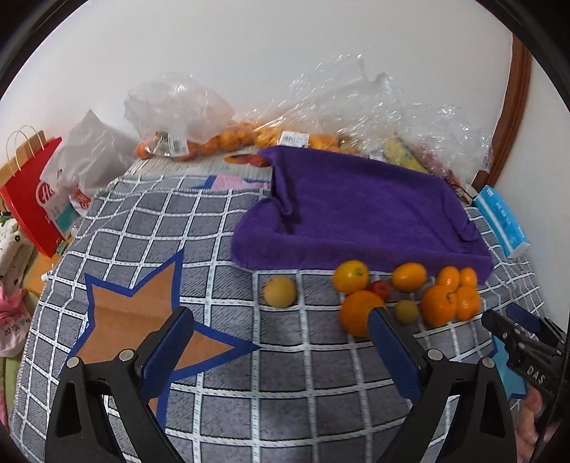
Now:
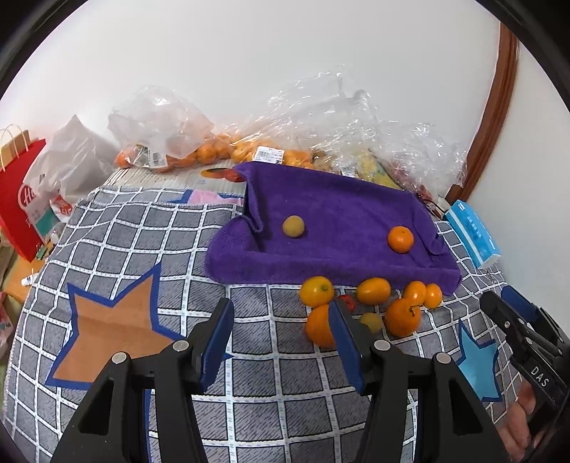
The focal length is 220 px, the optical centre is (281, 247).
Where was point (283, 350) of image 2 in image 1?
[314, 341]
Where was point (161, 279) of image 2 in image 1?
[184, 265]
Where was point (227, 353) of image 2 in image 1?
[254, 344]
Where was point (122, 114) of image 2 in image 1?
[138, 98]
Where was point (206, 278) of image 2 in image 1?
[233, 262]
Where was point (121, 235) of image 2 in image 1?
[142, 223]
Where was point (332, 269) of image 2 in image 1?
[365, 253]
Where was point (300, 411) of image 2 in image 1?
[332, 407]
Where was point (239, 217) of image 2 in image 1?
[266, 199]
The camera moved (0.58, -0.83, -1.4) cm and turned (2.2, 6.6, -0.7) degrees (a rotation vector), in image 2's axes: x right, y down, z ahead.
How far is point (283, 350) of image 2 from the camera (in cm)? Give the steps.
Same point in image 1: (314, 341)
Lens distortion: too large to triangulate
Depth by eye ≈ 17.9 cm
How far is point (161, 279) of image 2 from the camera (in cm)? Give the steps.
Same point in image 1: (184, 265)
Lens distortion: too large to triangulate
Depth by eye ≈ 20.2 cm
